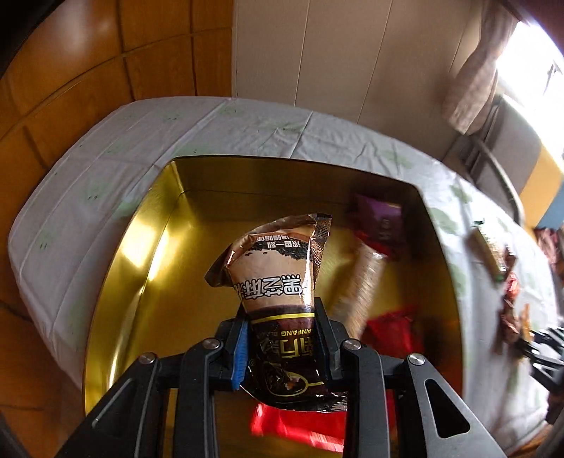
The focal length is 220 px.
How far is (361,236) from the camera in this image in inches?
7.83

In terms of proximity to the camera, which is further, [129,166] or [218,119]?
[218,119]

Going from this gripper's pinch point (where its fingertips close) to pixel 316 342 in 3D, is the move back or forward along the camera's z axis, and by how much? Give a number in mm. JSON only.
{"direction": "back", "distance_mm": 42}

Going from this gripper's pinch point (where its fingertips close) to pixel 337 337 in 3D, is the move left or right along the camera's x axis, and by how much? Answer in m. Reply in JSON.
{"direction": "right", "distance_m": 0.024}

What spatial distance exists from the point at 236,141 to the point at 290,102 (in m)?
1.082

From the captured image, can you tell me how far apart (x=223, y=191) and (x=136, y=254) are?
0.117 metres

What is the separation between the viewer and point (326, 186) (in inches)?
8.58

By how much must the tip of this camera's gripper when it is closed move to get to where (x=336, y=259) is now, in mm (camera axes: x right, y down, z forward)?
(53, -22, 71)

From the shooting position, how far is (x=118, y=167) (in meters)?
0.254

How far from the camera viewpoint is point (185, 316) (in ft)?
0.537

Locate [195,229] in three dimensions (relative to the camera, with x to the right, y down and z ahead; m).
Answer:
(-0.086, -0.017, 0.209)

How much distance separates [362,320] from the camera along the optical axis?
149 mm

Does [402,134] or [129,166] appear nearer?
[129,166]

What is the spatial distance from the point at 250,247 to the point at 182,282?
0.105 meters

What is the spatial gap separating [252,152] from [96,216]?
0.763ft

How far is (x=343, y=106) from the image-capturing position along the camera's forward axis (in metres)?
1.018

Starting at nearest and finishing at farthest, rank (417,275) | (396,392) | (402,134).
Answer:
(396,392)
(417,275)
(402,134)

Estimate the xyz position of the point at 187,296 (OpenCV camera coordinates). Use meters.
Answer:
(-0.081, 0.044, 0.173)

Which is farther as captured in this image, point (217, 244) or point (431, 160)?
point (431, 160)

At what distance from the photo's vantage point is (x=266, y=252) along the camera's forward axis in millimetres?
107

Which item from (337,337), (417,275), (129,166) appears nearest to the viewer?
(337,337)

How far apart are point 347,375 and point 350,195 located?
0.629ft

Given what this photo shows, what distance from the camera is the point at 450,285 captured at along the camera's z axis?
14.0 centimetres

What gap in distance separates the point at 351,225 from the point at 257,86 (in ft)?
4.183

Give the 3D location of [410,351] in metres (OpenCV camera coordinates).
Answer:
(0.106, 0.085, 0.138)

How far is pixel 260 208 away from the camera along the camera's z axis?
0.227 meters

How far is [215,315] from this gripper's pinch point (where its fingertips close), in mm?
68
